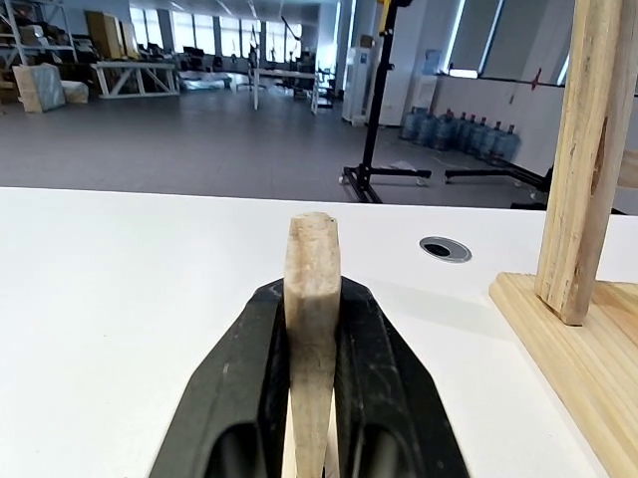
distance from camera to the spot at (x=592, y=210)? 19 centimetres
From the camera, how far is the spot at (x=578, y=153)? 19 centimetres
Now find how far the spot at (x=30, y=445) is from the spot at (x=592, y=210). 35 centimetres
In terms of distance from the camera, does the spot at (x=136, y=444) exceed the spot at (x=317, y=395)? yes
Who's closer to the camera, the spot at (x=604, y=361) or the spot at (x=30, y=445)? the spot at (x=30, y=445)
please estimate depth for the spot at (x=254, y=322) 7 centimetres
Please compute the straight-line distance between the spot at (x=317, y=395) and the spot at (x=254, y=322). 3 centimetres
